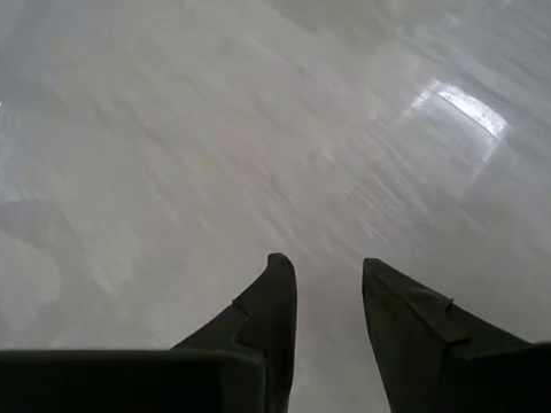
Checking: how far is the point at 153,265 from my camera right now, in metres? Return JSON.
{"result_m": 0.169}
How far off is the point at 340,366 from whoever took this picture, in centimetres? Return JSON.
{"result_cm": 13.0}
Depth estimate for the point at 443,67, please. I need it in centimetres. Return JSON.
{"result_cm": 12.2}
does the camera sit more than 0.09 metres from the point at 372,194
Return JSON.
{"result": true}
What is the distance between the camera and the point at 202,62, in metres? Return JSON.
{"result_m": 0.165}
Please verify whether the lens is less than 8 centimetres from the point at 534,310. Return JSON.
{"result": false}
